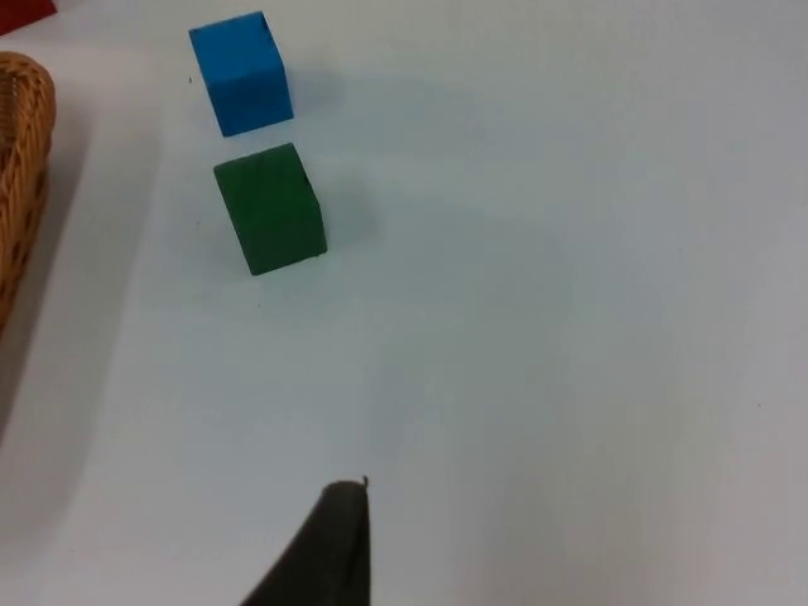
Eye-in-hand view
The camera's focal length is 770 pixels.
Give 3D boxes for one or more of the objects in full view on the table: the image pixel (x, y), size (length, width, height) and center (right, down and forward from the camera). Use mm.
- green cube: [272, 205]; [51, 48, 50]; [-77, -52, 457] mm
- blue cube: [241, 66]; [49, 48, 51]; [-103, -144, 504] mm

